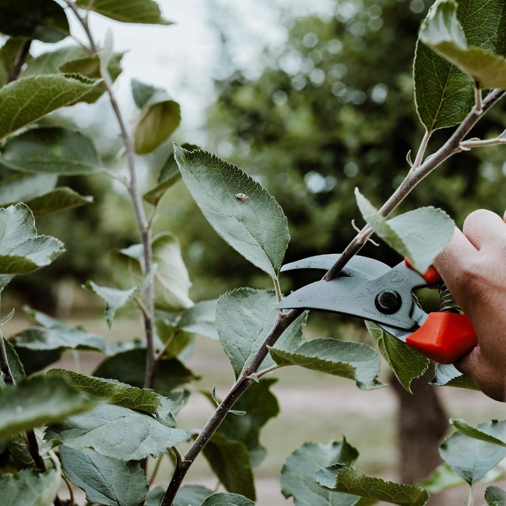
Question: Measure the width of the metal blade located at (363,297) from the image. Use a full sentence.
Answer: To fit around the metal blade located at (363,297), the fingers should spread 2 cm.

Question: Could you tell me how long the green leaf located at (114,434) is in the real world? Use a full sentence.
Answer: Judging from the image, the green leaf located at (114,434) is about 7 cm long.

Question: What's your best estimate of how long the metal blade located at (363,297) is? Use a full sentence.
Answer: The longest visible dimension of the metal blade located at (363,297) is 8 cm.

